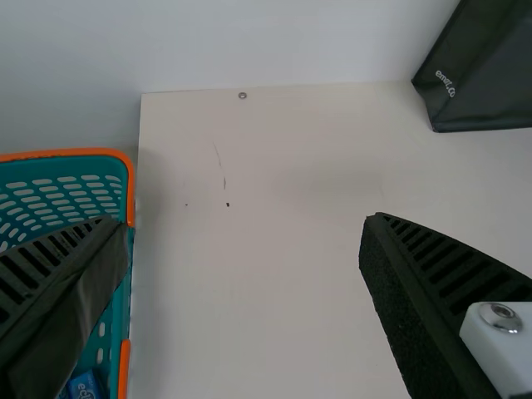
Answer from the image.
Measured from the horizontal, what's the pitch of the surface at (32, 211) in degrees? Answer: Approximately 83 degrees.
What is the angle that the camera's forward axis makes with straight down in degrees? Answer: Approximately 27 degrees.
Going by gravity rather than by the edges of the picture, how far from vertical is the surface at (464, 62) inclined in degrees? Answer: Approximately 4 degrees.
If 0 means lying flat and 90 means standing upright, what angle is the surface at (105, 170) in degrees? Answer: Approximately 82 degrees.
